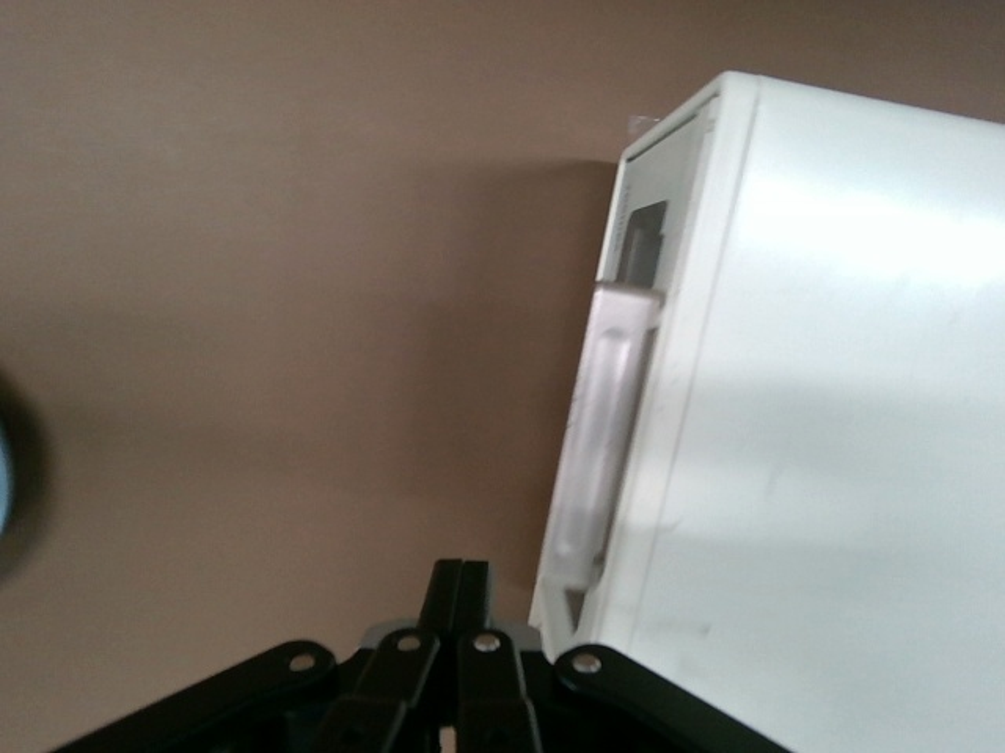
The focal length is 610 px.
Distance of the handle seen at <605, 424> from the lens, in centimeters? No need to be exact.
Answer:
Around 25 centimeters
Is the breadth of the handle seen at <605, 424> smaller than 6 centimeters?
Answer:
Yes
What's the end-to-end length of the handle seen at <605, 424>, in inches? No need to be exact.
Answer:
Around 5 inches
